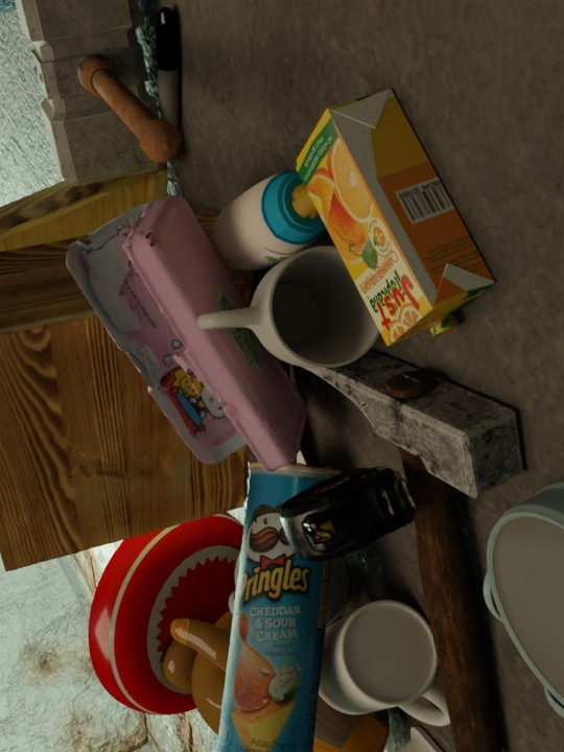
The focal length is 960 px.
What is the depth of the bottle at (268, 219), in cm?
60.5
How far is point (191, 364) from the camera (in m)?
0.625
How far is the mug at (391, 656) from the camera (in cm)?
72.3
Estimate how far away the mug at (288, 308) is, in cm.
59.7
